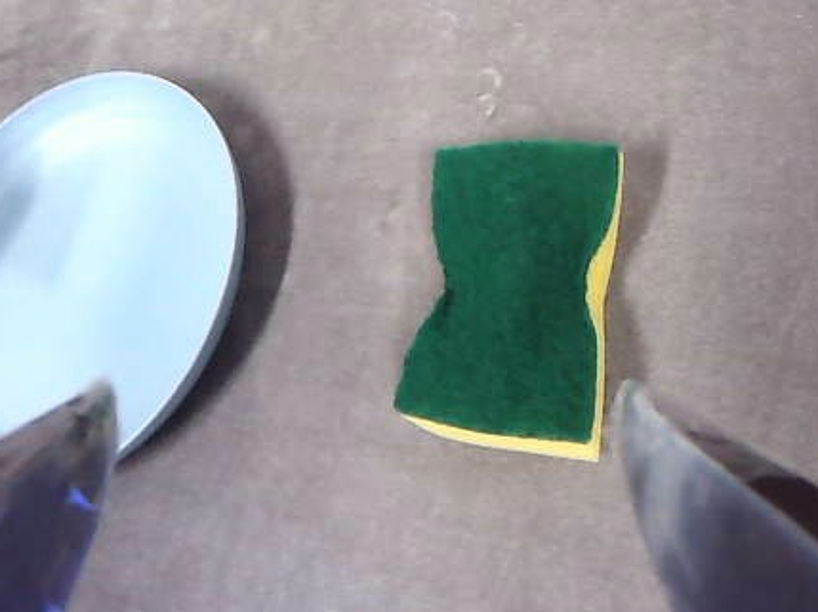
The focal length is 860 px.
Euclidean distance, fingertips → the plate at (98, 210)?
Approx. 31.6cm.
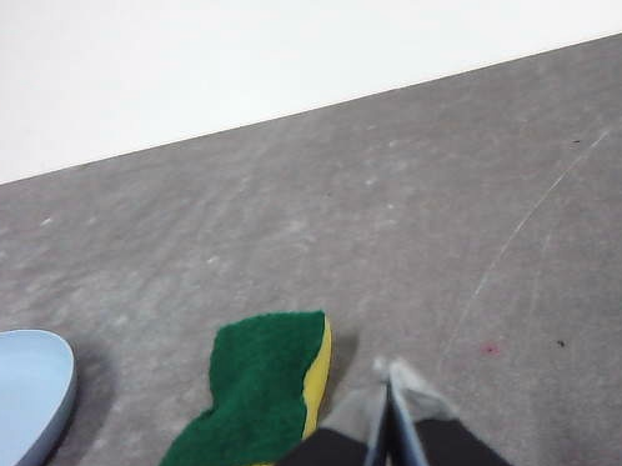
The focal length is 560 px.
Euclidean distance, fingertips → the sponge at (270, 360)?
Approx. 17.1cm.
